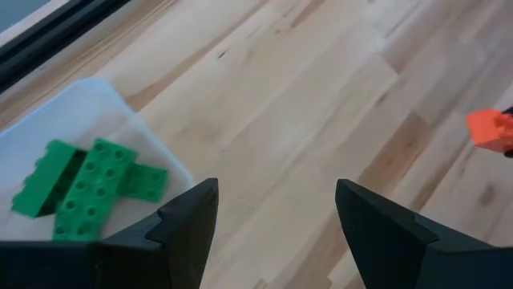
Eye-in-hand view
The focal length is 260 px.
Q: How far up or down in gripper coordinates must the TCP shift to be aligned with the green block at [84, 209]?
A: Down by 6.3cm.
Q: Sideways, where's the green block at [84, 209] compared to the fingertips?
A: Left by 15.0cm.
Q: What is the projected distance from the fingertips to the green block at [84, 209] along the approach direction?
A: 8.0cm.
